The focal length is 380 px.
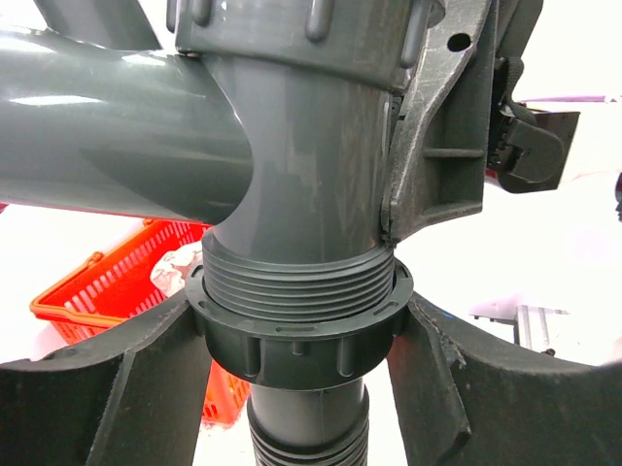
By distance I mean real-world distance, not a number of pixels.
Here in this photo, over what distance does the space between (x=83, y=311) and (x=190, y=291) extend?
2.116 ft

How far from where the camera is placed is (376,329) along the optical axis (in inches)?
3.89

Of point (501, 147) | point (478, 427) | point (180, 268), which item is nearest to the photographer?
point (478, 427)

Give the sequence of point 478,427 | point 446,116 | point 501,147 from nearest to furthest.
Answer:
point 478,427 → point 446,116 → point 501,147

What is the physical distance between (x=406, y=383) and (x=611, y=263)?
2.582ft

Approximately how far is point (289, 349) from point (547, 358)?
5.5cm

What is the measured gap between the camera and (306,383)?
9.8 centimetres

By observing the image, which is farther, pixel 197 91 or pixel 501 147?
pixel 501 147

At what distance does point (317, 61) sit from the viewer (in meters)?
0.073

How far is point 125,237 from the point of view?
0.784 m

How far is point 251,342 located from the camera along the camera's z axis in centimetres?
9.5

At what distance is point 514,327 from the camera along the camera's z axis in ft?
2.451

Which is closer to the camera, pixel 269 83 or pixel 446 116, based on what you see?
pixel 269 83

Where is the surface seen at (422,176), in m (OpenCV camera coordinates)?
(0.041, -0.021, 0.130)

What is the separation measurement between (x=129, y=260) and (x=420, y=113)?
73.9cm

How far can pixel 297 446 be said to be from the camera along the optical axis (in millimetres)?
122

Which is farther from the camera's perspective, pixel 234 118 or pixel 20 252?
pixel 20 252

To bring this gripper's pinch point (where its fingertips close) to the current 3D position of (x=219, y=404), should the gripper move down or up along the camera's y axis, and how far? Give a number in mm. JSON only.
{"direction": "down", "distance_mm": 239}

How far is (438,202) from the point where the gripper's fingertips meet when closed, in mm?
63

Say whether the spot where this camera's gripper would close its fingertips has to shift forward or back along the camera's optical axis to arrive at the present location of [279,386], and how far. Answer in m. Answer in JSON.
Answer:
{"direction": "back", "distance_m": 0.050}

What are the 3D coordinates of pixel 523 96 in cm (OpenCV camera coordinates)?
(35.9, -22.8, 61.5)

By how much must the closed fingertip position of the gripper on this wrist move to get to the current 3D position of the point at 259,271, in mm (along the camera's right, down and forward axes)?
(-9, -10, -57)

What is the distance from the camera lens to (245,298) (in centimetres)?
9.4

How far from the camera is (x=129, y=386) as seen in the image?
0.229 feet

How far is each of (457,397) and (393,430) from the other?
58.2cm

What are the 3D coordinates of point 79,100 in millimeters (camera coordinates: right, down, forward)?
(-47, -29, 79)

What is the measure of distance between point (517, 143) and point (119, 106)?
0.234 meters
